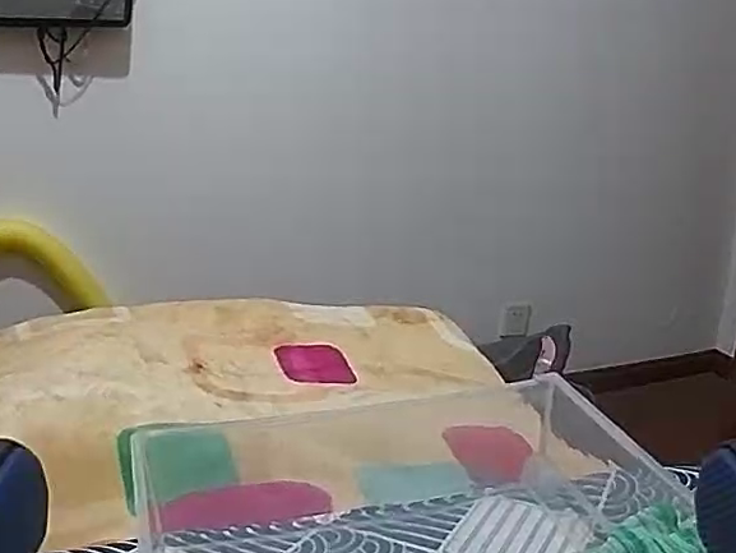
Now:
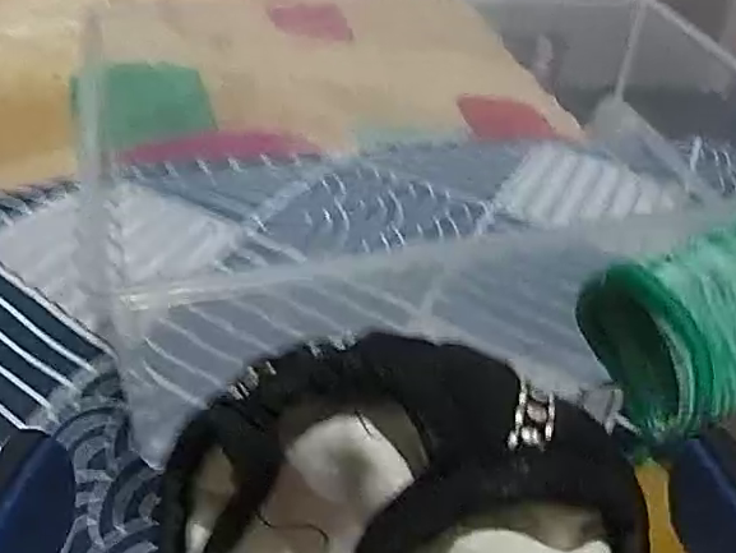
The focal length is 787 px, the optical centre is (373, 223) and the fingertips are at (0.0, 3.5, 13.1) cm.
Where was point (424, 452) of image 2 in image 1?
out of view
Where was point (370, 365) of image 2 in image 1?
out of view
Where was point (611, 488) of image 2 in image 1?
out of view
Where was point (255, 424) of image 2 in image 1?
out of view
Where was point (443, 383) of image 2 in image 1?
out of view
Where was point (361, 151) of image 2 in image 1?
[348, 509]
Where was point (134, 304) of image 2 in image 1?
out of view
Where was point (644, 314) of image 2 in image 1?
out of view
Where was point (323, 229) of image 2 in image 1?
out of view
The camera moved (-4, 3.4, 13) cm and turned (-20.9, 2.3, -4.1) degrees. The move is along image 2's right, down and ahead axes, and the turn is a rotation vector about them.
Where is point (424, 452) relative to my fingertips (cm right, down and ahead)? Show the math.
Match in image 1: out of view, so can't triangulate
Depth by eye ~ 12.2 cm
Right of the camera ~ 0.8 cm
Down from the camera ~ 3.7 cm
Offset = (right, down, depth) - fingertips = (0.8, 3.7, 12.2) - (0.0, 3.5, 13.1) = (0.8, 0.2, -0.9) cm
If I closed now, would that point be between the fingertips? yes
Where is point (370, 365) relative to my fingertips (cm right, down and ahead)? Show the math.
Match in image 1: out of view, so can't triangulate
Depth by eye ~ 13.0 cm
Right of the camera = (x - centre x) * depth / focal length = (370 - 373) * 13.0 / 787 = 0.0 cm
Down from the camera = (y - centre y) * depth / focal length = (365 - 223) * 13.0 / 787 = 2.3 cm
Offset = (right, down, depth) - fingertips = (0.0, 2.3, 13.0) - (0.0, 3.5, 13.1) = (0.0, -1.2, -0.1) cm
If I closed now, would that point be between the fingertips? maybe
